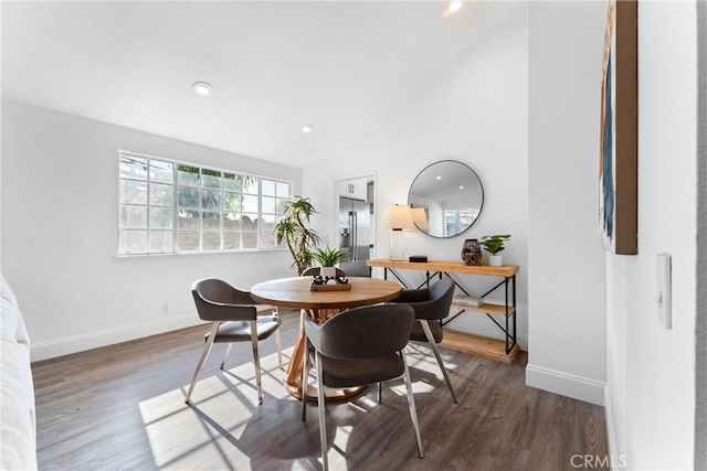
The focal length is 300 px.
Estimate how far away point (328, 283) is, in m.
2.10
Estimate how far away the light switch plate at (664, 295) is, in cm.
43.3
